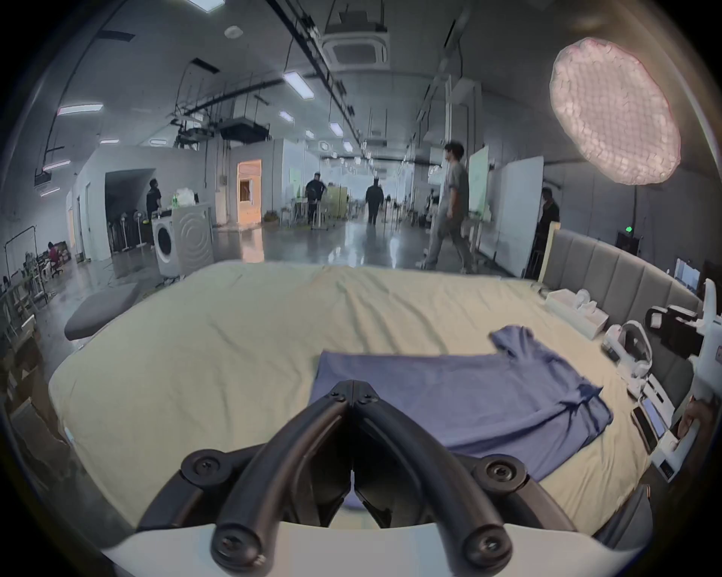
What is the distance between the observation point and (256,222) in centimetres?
637.6

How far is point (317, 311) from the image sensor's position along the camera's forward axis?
0.623 meters

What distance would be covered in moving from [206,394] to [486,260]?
4.015 metres

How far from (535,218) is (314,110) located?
697.3 centimetres

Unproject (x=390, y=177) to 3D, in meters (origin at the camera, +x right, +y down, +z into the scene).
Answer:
(0.993, -3.783, 6.569)

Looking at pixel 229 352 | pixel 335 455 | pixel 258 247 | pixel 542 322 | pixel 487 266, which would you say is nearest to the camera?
pixel 335 455

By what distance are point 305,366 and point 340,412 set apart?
36.2 cm

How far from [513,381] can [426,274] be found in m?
0.698

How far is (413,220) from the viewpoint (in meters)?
6.412

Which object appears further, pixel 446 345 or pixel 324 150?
pixel 324 150

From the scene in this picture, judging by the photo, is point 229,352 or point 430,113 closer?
point 229,352

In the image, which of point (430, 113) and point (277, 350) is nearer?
point (277, 350)

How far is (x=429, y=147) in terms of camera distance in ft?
19.640

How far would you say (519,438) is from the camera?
241mm

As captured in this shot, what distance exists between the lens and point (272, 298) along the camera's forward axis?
2.240 feet

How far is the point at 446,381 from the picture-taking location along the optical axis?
15.15 inches

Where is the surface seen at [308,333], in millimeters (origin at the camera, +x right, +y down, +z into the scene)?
(-132, 110, 520)

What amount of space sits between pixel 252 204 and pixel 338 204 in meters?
3.100

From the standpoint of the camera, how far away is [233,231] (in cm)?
504.1

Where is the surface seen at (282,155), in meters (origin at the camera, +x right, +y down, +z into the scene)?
(-2.535, -4.319, 5.725)

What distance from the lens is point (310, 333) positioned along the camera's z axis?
0.517m

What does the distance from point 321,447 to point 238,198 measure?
8125 millimetres

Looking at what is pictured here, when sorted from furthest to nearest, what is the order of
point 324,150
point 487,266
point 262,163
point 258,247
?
1. point 324,150
2. point 262,163
3. point 258,247
4. point 487,266
